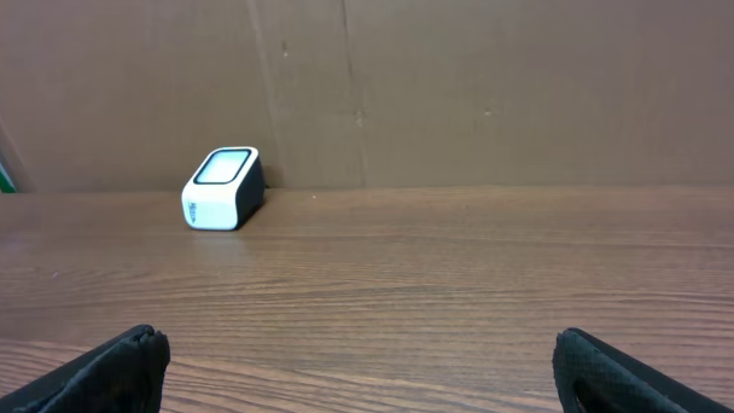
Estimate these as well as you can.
Input: Camera-to-point x=132, y=399 range?
Output: It's about 7.9 centimeters away.
Input: Camera-to-point x=722, y=187 range?
Output: It's about 52.1 centimeters away.
Input: Camera-to-point x=198, y=400 range?
Output: It's about 30.6 centimeters away.
